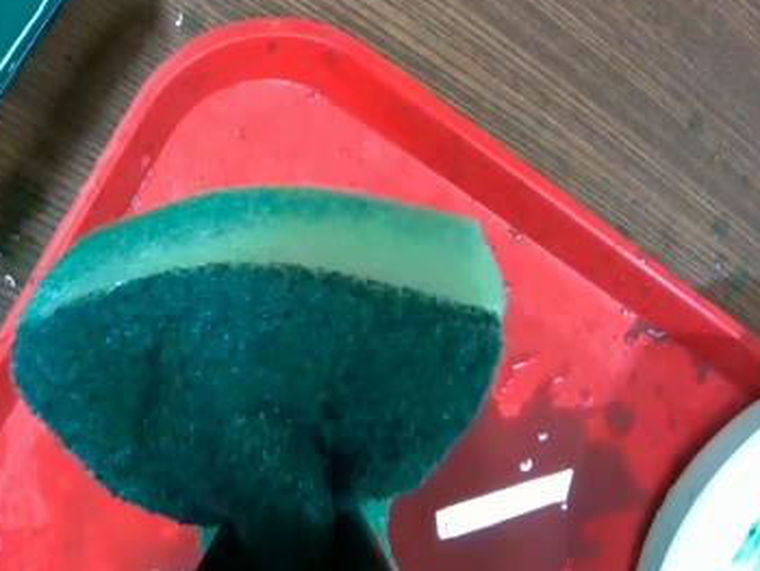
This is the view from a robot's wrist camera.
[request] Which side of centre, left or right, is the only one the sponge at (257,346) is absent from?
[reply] right
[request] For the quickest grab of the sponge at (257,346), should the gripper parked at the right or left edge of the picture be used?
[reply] left
